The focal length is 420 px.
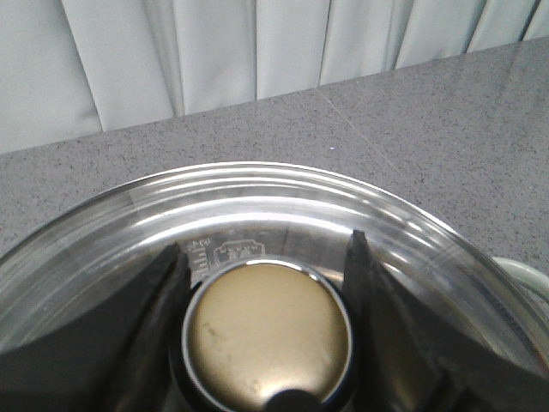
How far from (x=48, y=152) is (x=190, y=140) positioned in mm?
148

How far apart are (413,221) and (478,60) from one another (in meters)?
0.541

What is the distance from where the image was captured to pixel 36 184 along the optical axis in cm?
41.4

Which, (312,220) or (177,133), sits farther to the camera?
(177,133)

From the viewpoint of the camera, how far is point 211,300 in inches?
4.00

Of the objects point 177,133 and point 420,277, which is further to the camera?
point 177,133

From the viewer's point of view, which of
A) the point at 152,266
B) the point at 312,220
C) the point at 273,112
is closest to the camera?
the point at 152,266

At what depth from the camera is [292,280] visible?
0.107 meters

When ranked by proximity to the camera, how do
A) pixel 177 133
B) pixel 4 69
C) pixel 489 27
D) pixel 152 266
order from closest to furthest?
pixel 152 266 → pixel 4 69 → pixel 177 133 → pixel 489 27

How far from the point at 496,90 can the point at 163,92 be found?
43.7 cm

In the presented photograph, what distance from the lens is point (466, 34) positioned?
63.2 cm

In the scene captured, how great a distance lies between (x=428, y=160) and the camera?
0.460 metres

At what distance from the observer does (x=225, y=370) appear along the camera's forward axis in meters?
0.090

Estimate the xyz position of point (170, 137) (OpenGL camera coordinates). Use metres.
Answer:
(-0.118, 0.055, -0.475)

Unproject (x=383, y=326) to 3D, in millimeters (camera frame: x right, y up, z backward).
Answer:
(24, -31, -93)

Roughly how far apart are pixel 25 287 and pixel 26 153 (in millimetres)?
335

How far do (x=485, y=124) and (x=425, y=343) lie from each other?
503 mm

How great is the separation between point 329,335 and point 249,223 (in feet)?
0.377

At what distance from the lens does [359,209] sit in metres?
0.206

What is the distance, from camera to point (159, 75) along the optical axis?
0.463 m

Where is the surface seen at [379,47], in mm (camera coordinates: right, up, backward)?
(143, 191, -580)

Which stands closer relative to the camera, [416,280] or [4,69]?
[416,280]

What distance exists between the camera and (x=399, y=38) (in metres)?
0.584
